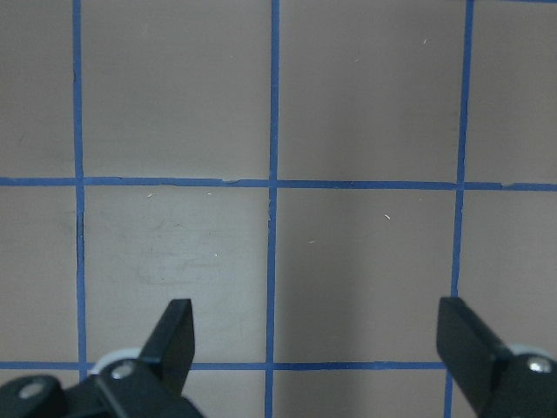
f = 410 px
* **pixel 539,140 range from camera:** 51.8 cm.
* **dist pixel 59,200 to pixel 210,54:** 25.7 cm.
* **camera depth of pixel 59,200:** 49.8 cm.
* **pixel 294,140 depth estimate:** 50.4 cm.
* **depth reading for pixel 210,54:** 49.2 cm.
